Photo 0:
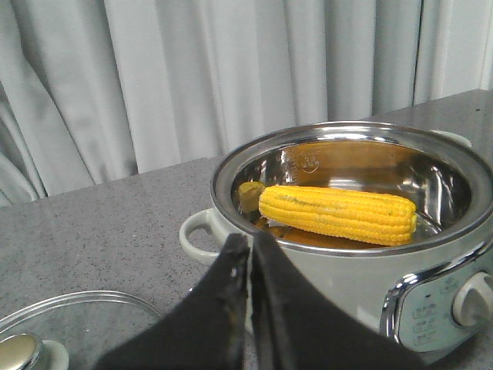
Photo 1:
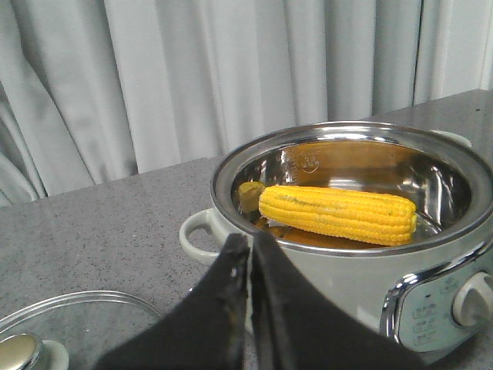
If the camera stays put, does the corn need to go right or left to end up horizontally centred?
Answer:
Left
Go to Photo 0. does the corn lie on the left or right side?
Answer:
Right
